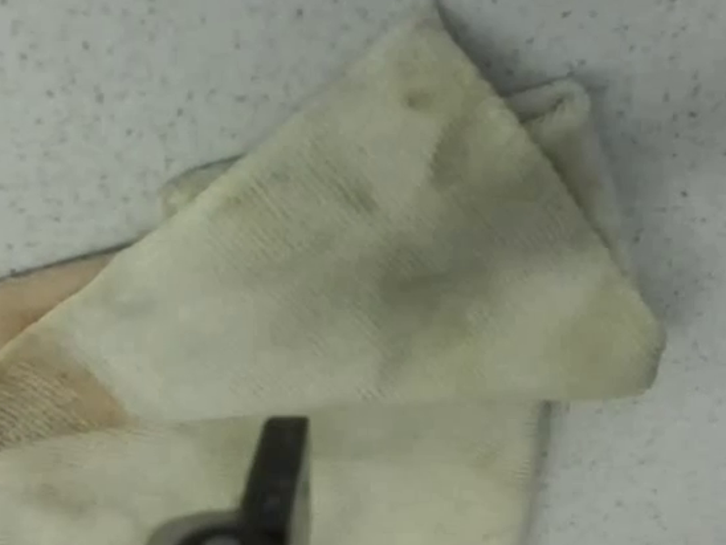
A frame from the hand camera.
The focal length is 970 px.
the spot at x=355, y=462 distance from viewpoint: 30.8 cm
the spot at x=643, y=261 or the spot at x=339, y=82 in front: the spot at x=339, y=82
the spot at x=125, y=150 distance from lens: 23.4 cm
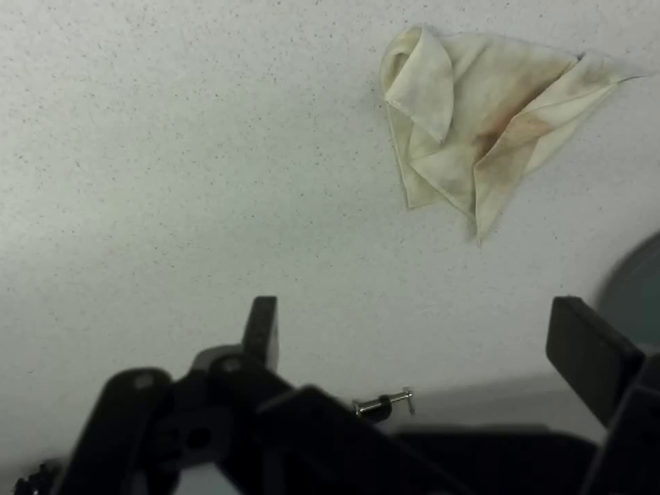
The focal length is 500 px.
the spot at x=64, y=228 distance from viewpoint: 51.0 cm
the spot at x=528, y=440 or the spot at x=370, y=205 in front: the spot at x=528, y=440
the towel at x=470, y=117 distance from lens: 49.9 cm
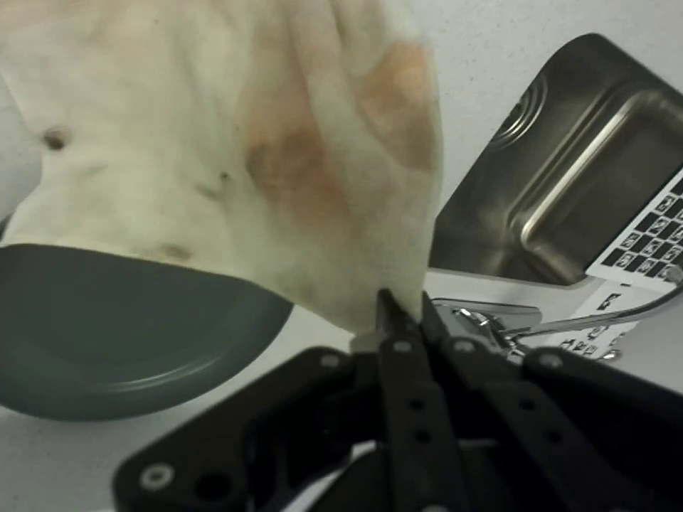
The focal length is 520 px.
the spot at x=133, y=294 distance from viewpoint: 37.8 cm
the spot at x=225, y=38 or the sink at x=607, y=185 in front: the spot at x=225, y=38
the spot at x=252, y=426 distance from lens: 9.7 cm
